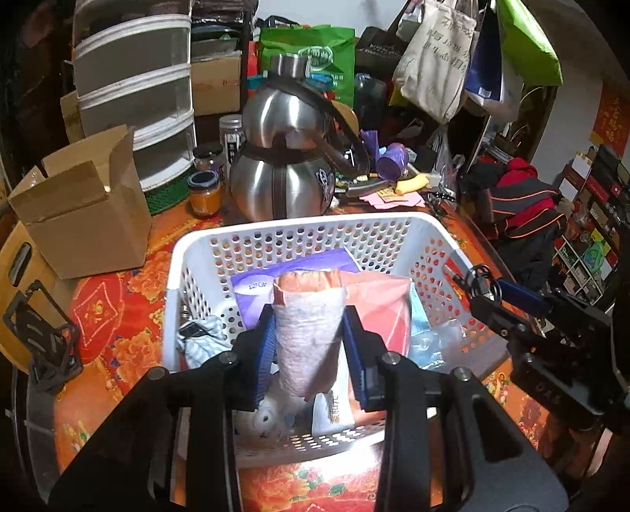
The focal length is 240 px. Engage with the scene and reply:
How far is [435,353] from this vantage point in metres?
0.212

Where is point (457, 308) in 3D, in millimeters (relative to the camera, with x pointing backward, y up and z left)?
(-246, -73, -180)

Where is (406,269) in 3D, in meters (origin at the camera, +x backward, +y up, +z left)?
(-0.336, -0.031, -0.144)

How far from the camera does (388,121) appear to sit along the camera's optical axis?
93.7 cm

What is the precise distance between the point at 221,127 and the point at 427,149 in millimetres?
520

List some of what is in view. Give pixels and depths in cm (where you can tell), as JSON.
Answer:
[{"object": "white perforated basket", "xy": [299, 232], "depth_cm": 26.3}, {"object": "small grey plush", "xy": [264, 418], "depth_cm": 20.8}, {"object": "steel kettle", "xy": [288, 158], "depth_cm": 30.3}, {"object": "pink pack", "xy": [382, 311], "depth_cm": 20.9}, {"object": "purple pack", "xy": [252, 288], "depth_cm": 20.7}, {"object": "cardboard box", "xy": [83, 205]}]

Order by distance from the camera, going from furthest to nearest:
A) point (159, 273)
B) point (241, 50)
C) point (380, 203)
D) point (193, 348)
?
1. point (241, 50)
2. point (380, 203)
3. point (159, 273)
4. point (193, 348)

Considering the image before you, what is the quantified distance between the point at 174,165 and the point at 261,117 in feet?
0.807

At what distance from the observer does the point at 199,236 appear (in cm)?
22.6

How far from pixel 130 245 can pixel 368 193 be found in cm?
45.2

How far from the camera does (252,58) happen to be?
2.387ft

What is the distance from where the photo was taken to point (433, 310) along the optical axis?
0.943 ft

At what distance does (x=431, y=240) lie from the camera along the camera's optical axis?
0.939 ft

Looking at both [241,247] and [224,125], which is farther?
[224,125]

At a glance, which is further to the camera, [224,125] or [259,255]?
[224,125]

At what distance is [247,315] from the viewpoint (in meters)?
0.189

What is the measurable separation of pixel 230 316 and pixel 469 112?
101.5 cm

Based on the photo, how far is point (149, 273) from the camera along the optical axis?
12.90 inches
